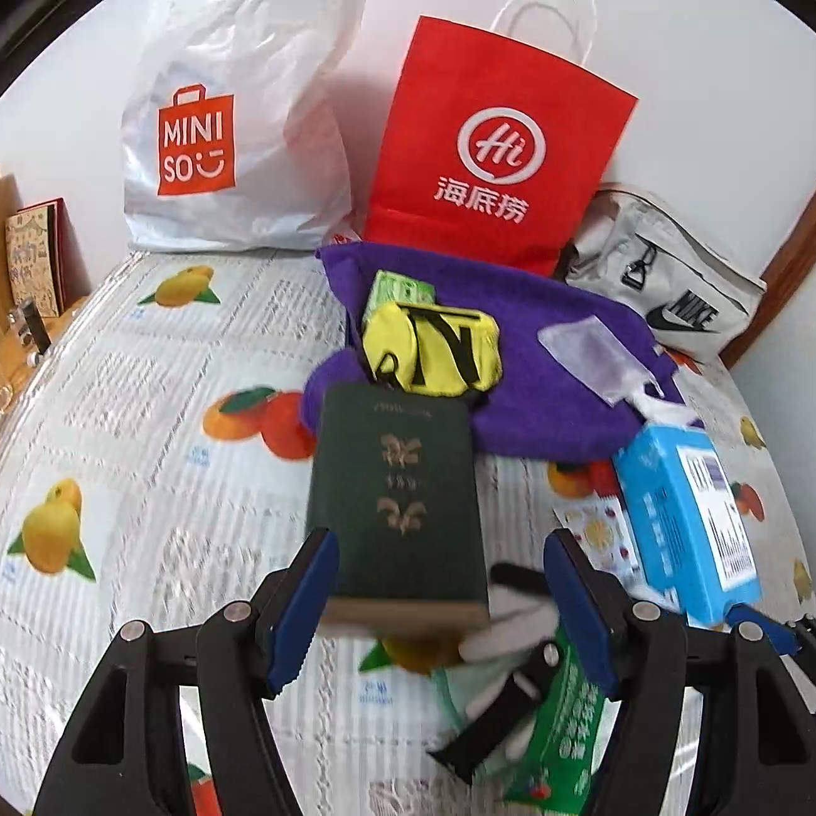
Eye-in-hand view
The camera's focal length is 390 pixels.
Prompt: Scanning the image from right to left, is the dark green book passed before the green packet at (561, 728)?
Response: no

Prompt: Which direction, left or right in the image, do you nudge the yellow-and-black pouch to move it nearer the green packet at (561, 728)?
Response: right

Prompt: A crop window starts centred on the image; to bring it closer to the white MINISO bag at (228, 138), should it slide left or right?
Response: left

